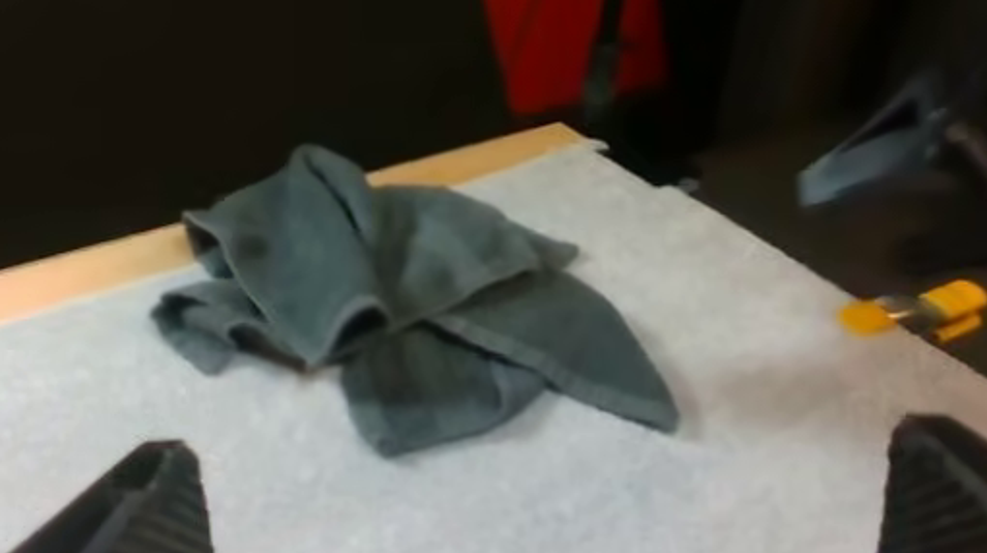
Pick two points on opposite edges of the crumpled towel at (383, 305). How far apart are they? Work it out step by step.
Real size ≈ 32.3 cm
Edges: (184, 214), (644, 426)
Apparent size = √((644 - 184)² + (426 - 214)²) = 507 px
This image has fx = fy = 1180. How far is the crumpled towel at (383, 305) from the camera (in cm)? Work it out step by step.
Depth = focal length · real size / apparent size = 1180 · 32.3 / 507 = 75.2 cm
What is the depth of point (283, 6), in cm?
138.6
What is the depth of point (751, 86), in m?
1.580
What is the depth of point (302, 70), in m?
1.442
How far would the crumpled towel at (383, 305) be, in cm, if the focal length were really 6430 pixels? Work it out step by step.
Depth = focal length · real size / apparent size = 6430 · 32.3 / 507 = 409.6 cm
